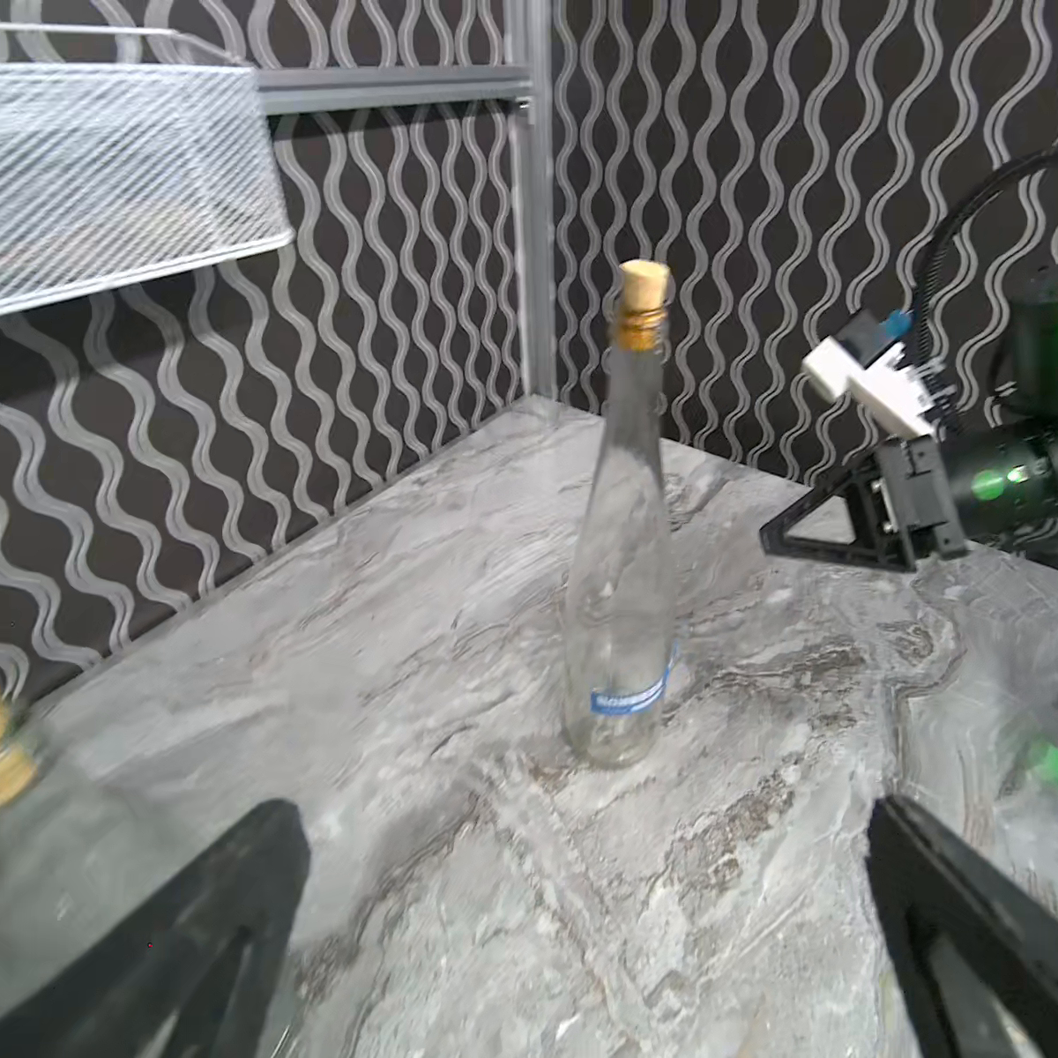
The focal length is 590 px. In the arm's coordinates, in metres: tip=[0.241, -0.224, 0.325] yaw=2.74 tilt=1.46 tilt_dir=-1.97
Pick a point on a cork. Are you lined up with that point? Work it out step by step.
Cork: at (642, 273)
Where the gripper would land if lowered vertically: below the image
Error right in the image ≈ 0.023 m
Error up in the image ≈ 0.235 m
Image right, in the arm's axes = (cos(yaw), sin(yaw)) = (cos(2.74), sin(2.74)) = (-0.920, 0.391)
Image up, in the arm's axes = (-sin(yaw), cos(yaw)) = (-0.391, -0.920)
Move = error right × image right + error up × image up = 0.023 × (-0.920, 0.391) + 0.235 × (-0.391, -0.920) = (-0.113, -0.207) m
New position = tip + move = (0.241, -0.224) + (-0.113, -0.207) = (0.128, -0.431) m
Length of the move = √((-0.113)² + (-0.207)²) = 0.236 m
Lined up (within 0.02 m)? 0.236 ≥ 0.02, so no
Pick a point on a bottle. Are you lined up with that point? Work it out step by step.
Bottle: at (618, 604)
Where the gripper would land if lowered vertically: below the image
Error right in the image ≈ 0.016 m
Error up in the image ≈ 0.223 m
Image right, in the arm's axes = (cos(yaw), sin(yaw)) = (cos(2.74), sin(2.74)) = (-0.920, 0.391)
Image up, in the arm's axes = (-sin(yaw), cos(yaw)) = (-0.391, -0.920)
Move = error right × image right + error up × image up = 0.016 × (-0.920, 0.391) + 0.223 × (-0.391, -0.920) = (-0.102, -0.199) m
New position = tip + move = (0.241, -0.224) + (-0.102, -0.199) = (0.139, -0.423) m
Length of the move = √((-0.102)² + (-0.199)²) = 0.224 m
Lined up (within 0.02 m)? 0.224 ≥ 0.02, so no
